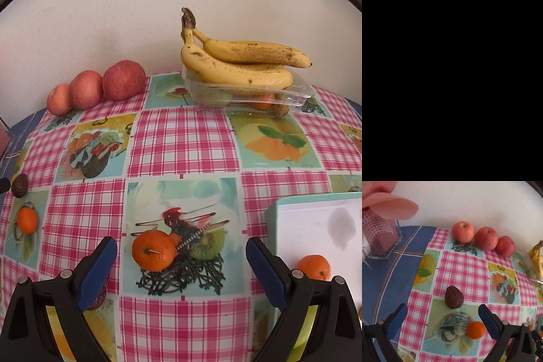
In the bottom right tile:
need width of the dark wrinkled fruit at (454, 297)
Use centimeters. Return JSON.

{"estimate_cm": 3.5}

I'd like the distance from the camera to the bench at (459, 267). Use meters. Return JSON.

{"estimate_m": 0.198}

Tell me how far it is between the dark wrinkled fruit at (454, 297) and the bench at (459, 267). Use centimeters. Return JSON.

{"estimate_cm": 8.3}

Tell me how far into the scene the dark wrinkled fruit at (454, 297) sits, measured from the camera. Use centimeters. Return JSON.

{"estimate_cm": 14.2}

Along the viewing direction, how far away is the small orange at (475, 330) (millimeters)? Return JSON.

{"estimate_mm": 118}

